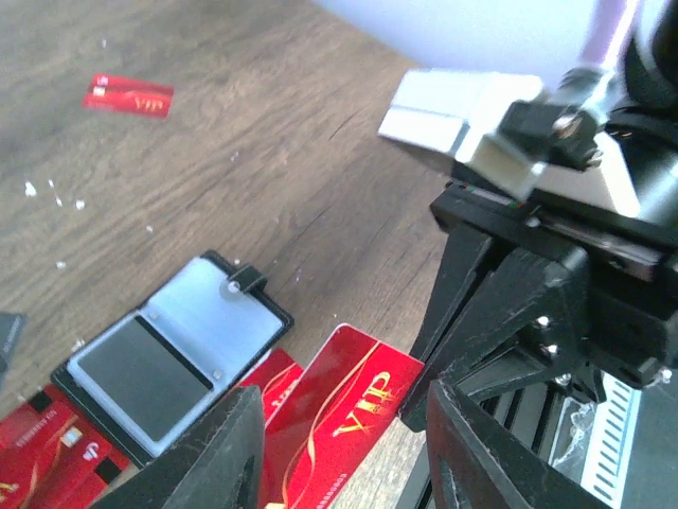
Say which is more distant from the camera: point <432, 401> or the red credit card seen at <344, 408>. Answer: the red credit card seen at <344, 408>
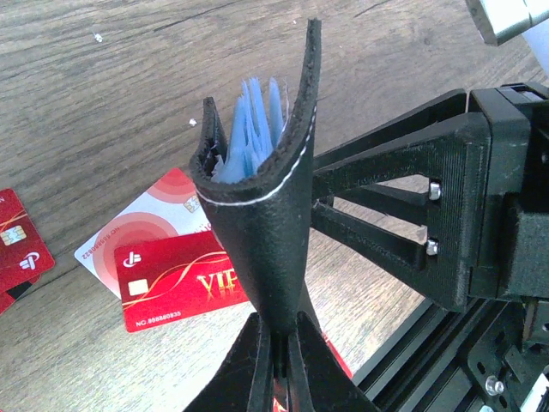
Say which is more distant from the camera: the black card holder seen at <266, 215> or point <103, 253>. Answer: point <103, 253>
